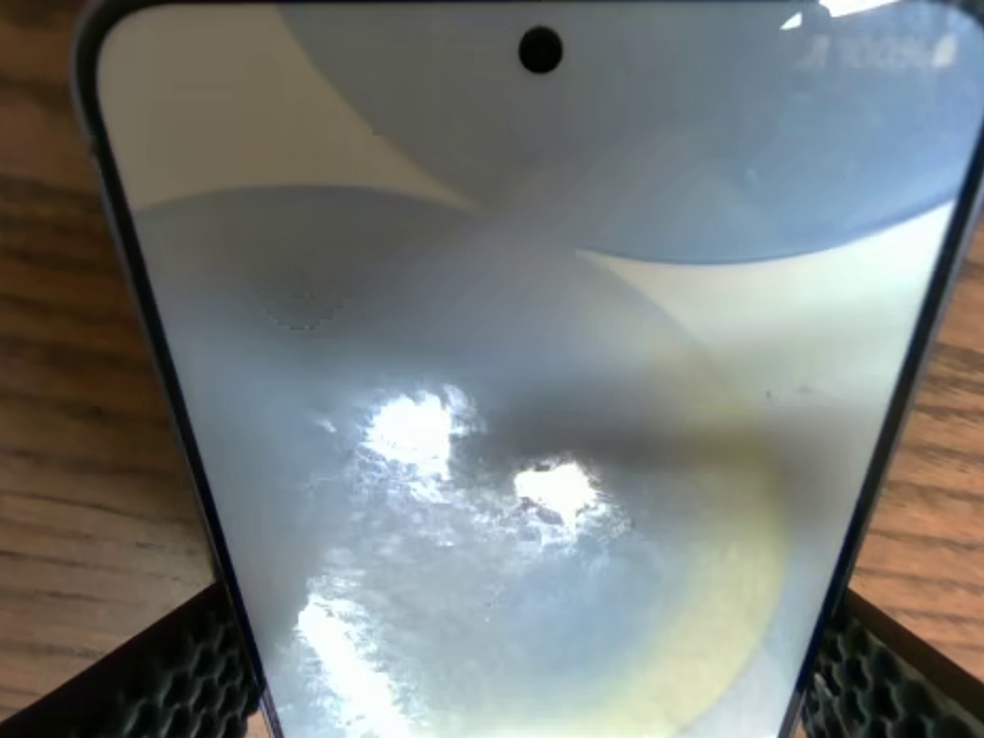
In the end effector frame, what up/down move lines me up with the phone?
Roughly 6 cm up.
